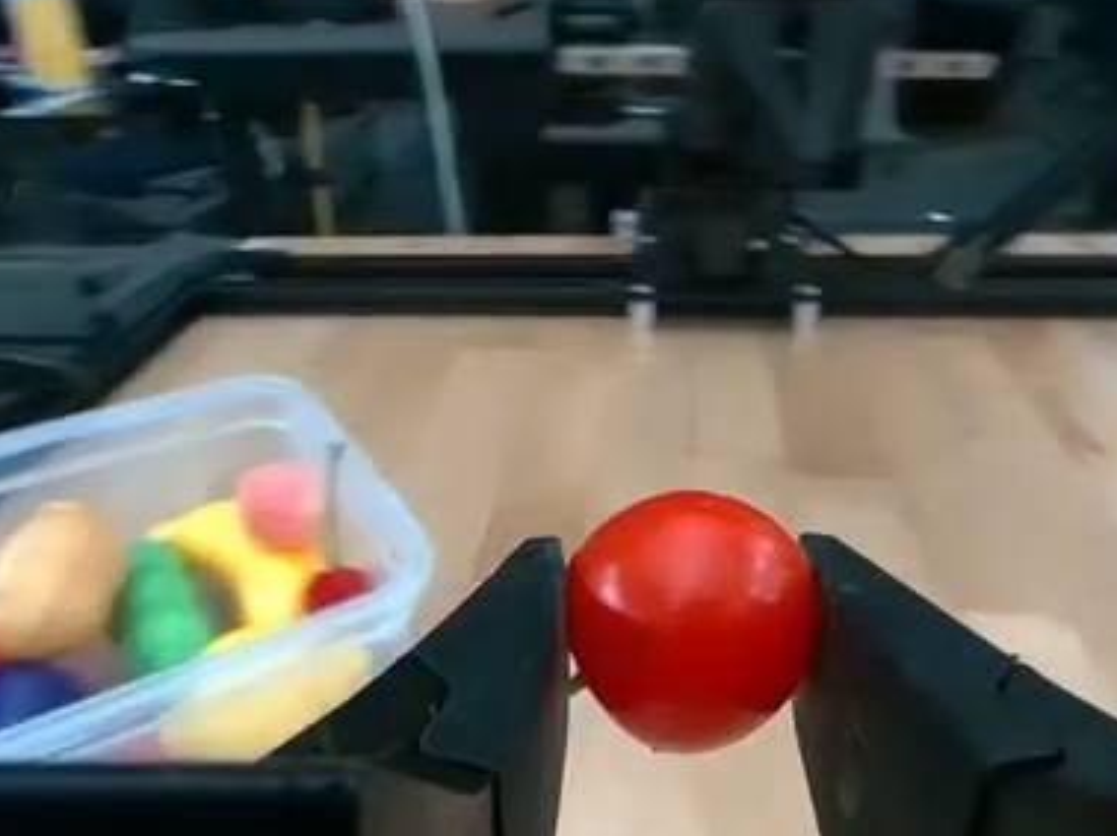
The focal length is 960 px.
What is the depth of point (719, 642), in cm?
8.2
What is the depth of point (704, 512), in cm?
8.7
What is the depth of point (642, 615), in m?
0.082
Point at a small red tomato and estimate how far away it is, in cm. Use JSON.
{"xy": [692, 601], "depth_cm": 8.2}
